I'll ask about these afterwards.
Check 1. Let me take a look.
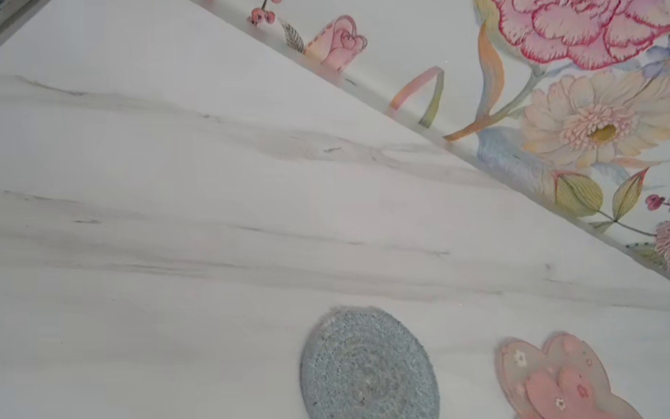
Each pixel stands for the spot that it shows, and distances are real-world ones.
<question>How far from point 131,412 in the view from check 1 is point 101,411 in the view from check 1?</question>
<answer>16 mm.</answer>
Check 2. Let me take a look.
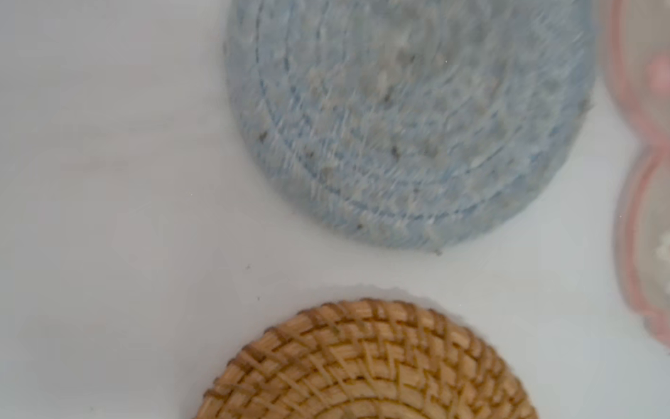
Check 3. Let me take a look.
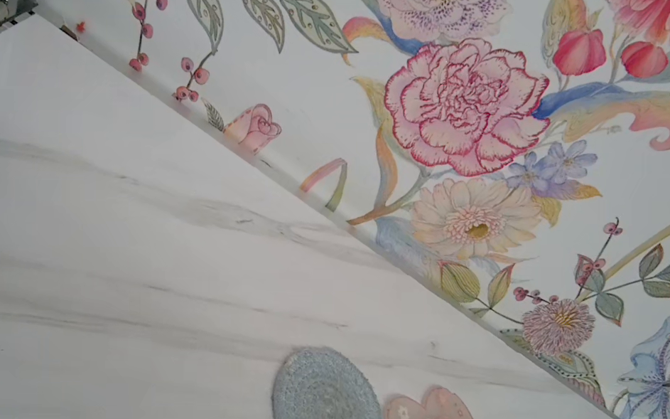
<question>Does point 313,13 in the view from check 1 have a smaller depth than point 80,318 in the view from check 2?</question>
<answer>No.</answer>
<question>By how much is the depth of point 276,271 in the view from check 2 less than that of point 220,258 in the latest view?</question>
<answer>273 mm.</answer>
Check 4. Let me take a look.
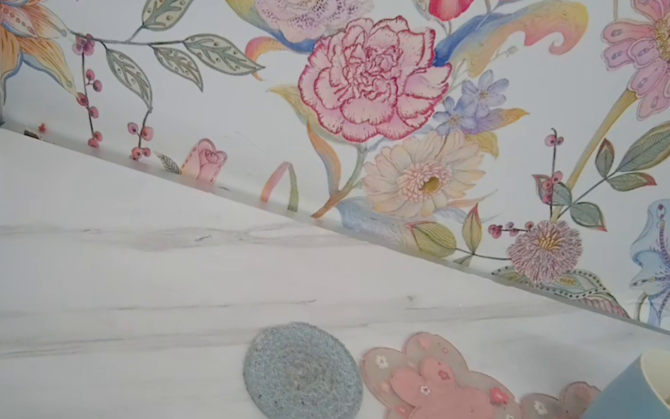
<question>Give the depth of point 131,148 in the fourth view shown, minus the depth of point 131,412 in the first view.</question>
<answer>346 mm.</answer>
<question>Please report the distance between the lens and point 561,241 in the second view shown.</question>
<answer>154 mm.</answer>
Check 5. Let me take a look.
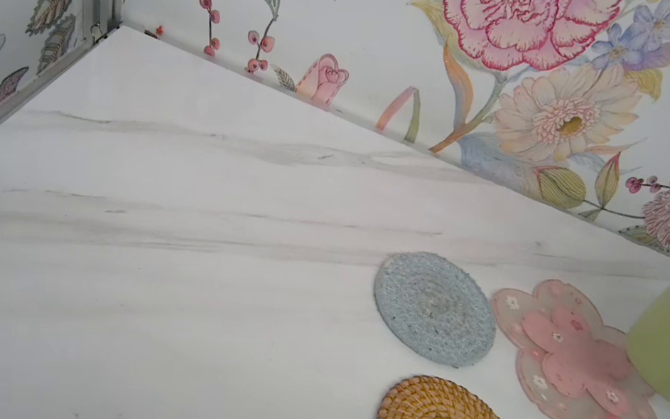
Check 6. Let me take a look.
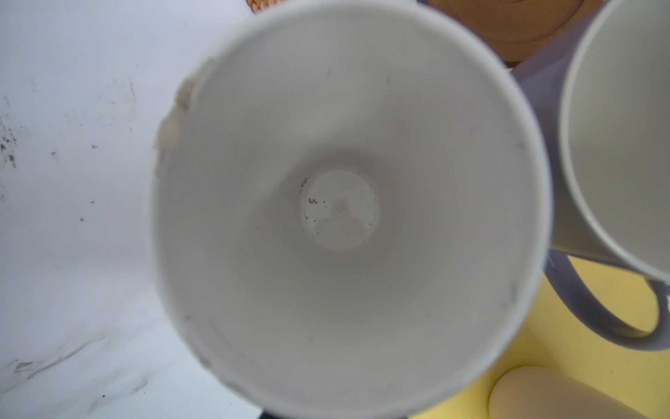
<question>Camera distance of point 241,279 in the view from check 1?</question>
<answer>331 mm.</answer>
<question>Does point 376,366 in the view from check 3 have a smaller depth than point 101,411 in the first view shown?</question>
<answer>No.</answer>
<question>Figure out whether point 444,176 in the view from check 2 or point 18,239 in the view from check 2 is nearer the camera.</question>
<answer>Point 18,239 in the view from check 2.</answer>
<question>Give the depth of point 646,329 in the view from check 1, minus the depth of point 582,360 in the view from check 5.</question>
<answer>86 mm.</answer>
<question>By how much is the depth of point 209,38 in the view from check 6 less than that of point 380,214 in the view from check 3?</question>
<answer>436 mm.</answer>
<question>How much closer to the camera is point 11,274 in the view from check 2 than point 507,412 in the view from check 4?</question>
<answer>343 mm.</answer>
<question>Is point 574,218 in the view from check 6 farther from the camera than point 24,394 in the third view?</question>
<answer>No.</answer>
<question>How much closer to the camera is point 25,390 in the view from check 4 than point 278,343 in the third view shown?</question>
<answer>84 mm.</answer>
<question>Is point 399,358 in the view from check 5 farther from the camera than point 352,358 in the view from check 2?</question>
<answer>Yes.</answer>
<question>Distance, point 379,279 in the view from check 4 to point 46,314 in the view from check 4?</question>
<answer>346 mm.</answer>
